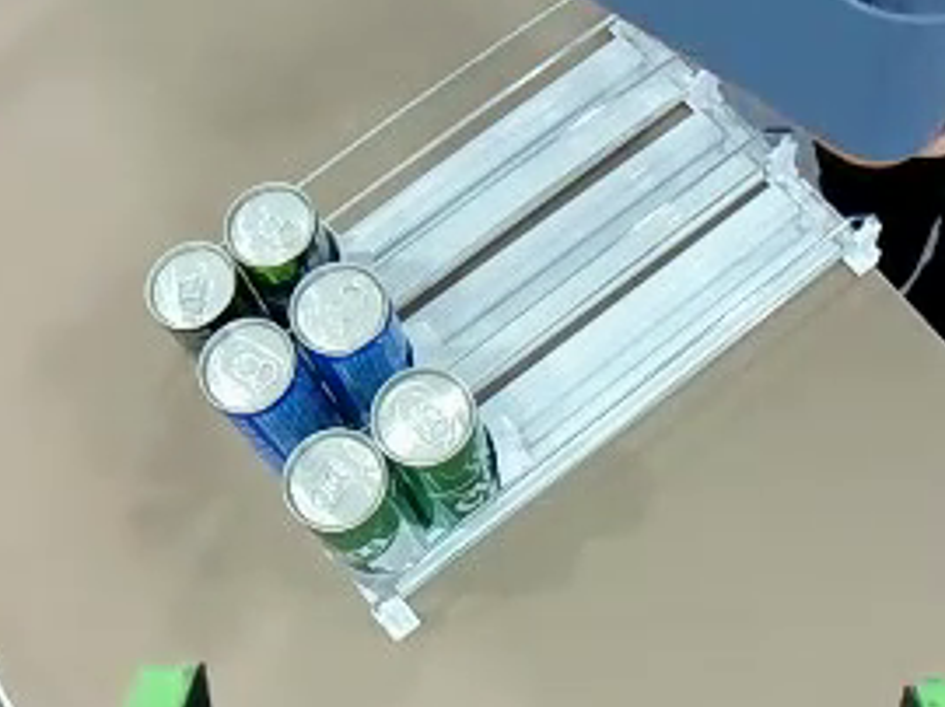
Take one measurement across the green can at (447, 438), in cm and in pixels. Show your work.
Actual span ~ 4.4 cm
Opposite edges: (398, 463), (479, 423)
Span in pixels = sqrt((479 - 398)**2 + (463 - 423)**2) = 90 px
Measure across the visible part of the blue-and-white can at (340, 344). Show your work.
Actual span ~ 5.0 cm
Opposite edges: (311, 363), (394, 311)
Span in pixels = sqrt((394 - 311)**2 + (363 - 311)**2) = 98 px
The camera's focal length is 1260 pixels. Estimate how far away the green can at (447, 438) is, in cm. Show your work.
Depth = focal length * actual span / span in pixels = 1260 * 4.4 / 90 = 61.6 cm
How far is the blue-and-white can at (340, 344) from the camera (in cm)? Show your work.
Depth = focal length * actual span / span in pixels = 1260 * 5.0 / 98 = 64.3 cm
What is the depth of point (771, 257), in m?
0.777
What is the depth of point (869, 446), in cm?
73.2
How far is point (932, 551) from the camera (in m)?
0.707
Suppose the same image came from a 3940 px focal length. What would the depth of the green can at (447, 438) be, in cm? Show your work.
Depth = focal length * actual span / span in pixels = 3940 * 4.4 / 90 = 192.6 cm
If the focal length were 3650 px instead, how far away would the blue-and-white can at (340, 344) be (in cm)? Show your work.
Depth = focal length * actual span / span in pixels = 3650 * 5.0 / 98 = 186.2 cm
